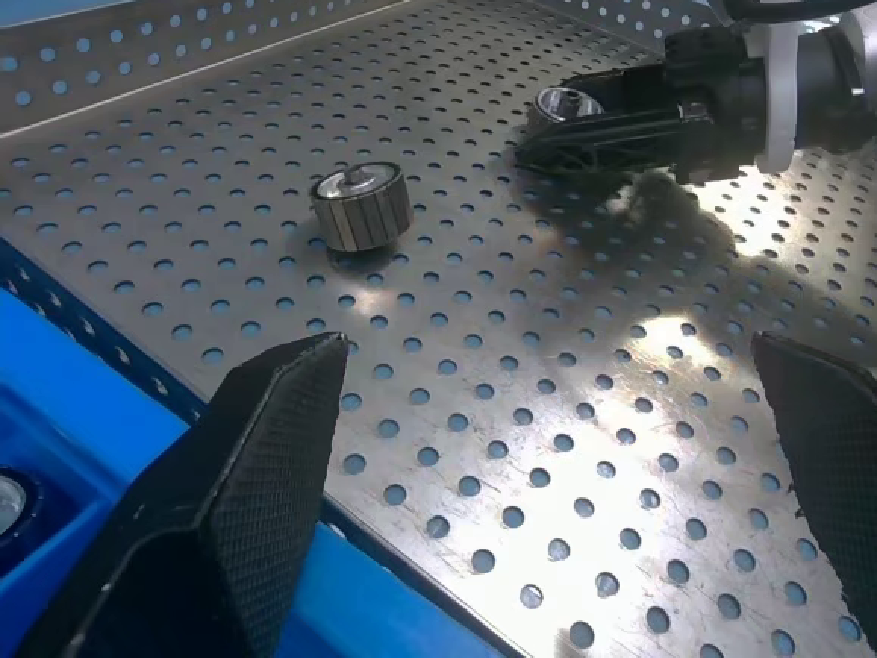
Determine the physical width of the metal roller located at (x=361, y=203). Use inches.
Answer:
1.4 inches.
What's the camera depth reading for the metal roller located at (x=361, y=203) (inches)?
Answer:
8.6 inches.
